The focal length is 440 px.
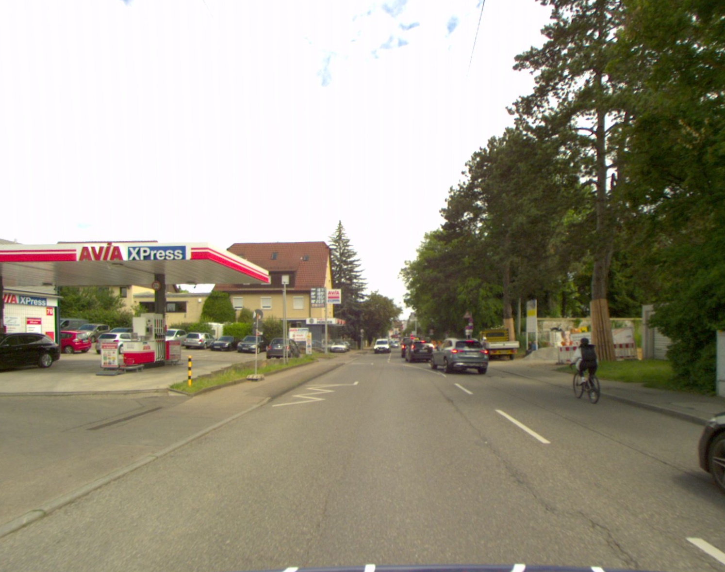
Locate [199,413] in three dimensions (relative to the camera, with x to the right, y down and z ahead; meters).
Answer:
(-3.79, 2.98, 10.09)

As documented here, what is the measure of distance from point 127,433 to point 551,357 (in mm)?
28070

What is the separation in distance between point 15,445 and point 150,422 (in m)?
2.34

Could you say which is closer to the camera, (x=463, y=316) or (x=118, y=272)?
(x=118, y=272)

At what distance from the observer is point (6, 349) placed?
16071 mm

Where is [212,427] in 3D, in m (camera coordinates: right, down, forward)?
(-2.98, 2.83, 8.60)

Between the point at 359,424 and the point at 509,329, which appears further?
the point at 509,329

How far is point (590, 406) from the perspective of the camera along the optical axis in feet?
32.8

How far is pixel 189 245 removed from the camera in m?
15.2

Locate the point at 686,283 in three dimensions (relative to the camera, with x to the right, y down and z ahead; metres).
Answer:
(8.21, -0.05, 11.08)

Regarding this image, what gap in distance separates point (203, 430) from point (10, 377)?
1164 centimetres

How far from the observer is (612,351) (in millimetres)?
20493

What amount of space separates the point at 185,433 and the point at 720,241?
1233cm

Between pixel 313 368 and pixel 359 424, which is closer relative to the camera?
pixel 359 424

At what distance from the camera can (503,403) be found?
34.7ft

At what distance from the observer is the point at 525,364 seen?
25.3 meters

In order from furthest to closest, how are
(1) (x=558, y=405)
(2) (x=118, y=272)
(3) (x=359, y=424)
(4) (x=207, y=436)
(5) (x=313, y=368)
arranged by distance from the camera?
(5) (x=313, y=368)
(2) (x=118, y=272)
(1) (x=558, y=405)
(3) (x=359, y=424)
(4) (x=207, y=436)

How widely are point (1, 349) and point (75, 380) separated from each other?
375 cm

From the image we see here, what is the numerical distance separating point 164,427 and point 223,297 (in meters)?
44.1

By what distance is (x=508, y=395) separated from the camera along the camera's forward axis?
12.0 m

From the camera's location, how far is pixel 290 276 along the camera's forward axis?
52.3 meters

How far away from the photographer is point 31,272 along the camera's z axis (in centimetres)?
1770

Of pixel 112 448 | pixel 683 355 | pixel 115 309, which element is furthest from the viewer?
pixel 115 309
